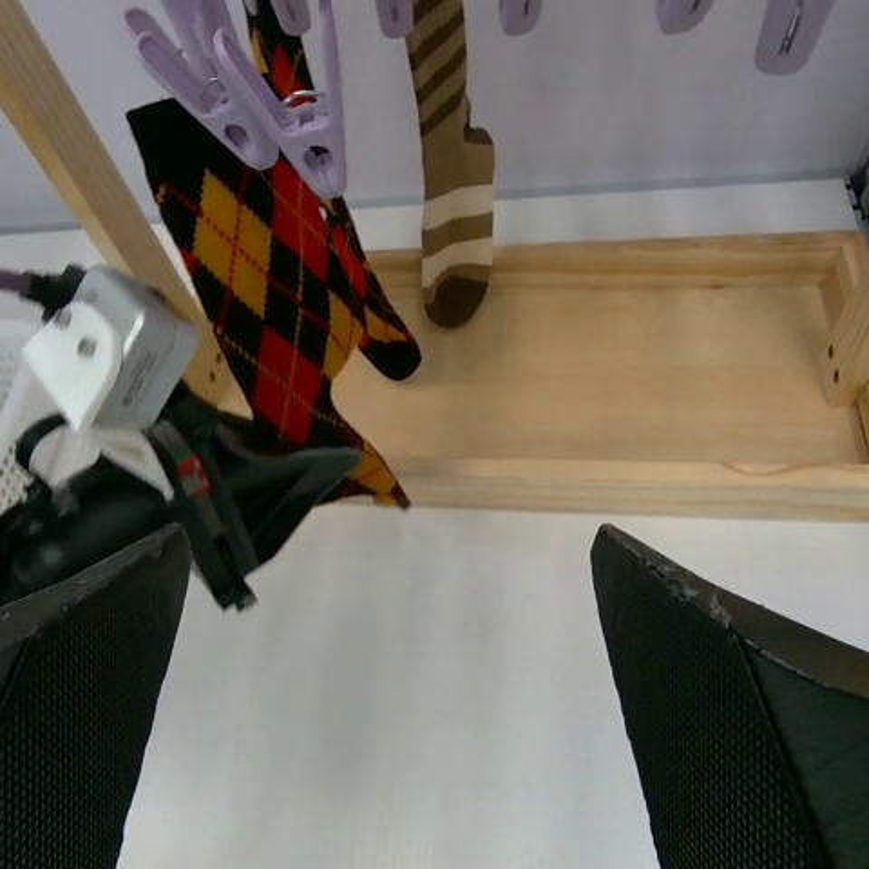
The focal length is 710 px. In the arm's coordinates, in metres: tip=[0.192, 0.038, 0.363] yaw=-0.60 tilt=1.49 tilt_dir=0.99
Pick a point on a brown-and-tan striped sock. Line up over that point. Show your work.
Brown-and-tan striped sock: pixel (455, 149)
Spot straight below the gripper: (498, 803)
Offset right in the picture ≈ 0.011 m (measured parallel to the ground, though from here the point appears left of the landing spot)
Offset up in the picture ≈ 0.410 m
Picture right, in the arm's axes = (cos(yaw), sin(yaw)) = (cos(-0.60), sin(-0.60)) = (0.825, -0.565)
Picture up, in the arm's axes = (-sin(yaw), cos(yaw)) = (0.565, 0.825)
Move = offset right · picture right + offset up · picture up = 0.011 · (0.825, -0.565) + 0.410 · (0.565, 0.825) = (0.241, 0.332) m
Goal = tip + move = (0.192, 0.038) + (0.241, 0.332) = (0.433, 0.370) m
Length of the move = √(0.241² + 0.332²) = 0.410 m
Lined up before moving (within 0.02 m)? 0.410 ≥ 0.02, so no
